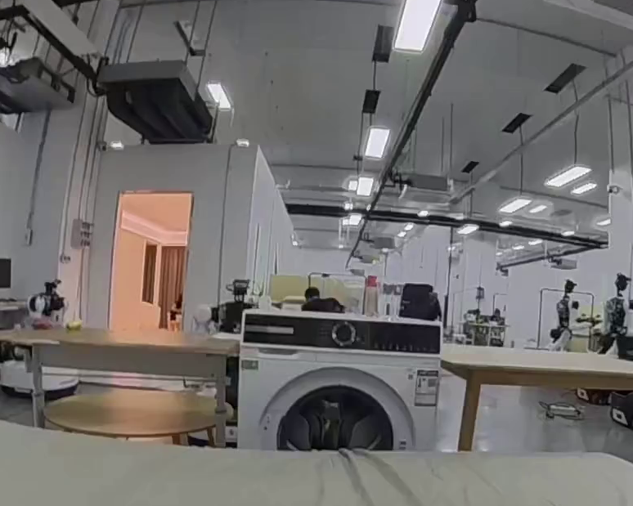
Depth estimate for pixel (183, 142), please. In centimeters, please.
About 653.1 centimeters.

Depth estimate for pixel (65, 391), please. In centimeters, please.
About 348.0 centimeters.

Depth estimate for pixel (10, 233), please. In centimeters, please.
About 539.1 centimeters.

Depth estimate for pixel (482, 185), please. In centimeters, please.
About 852.3 centimeters.

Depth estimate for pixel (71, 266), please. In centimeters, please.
About 580.4 centimeters.

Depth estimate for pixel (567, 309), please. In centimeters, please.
About 584.8 centimeters.

